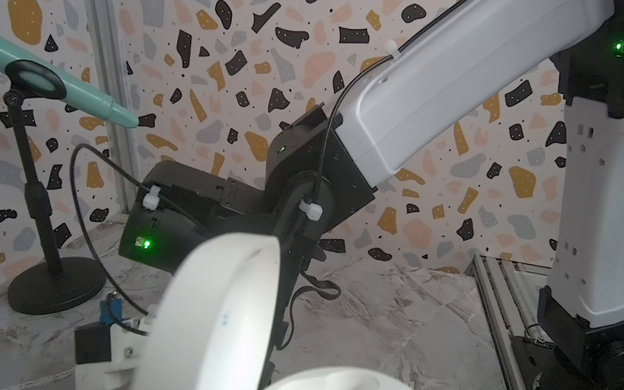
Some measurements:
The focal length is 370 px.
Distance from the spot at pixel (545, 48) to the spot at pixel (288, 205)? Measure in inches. Looks like 7.4 in.
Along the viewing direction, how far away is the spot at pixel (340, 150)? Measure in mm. 236 mm.
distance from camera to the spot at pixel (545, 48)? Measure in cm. Depth: 22.8 cm.
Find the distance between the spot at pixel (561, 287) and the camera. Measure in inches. It's roughly 13.7 in from the lens.
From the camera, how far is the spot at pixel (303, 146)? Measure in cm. About 24.4 cm.
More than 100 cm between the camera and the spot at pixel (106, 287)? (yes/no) no
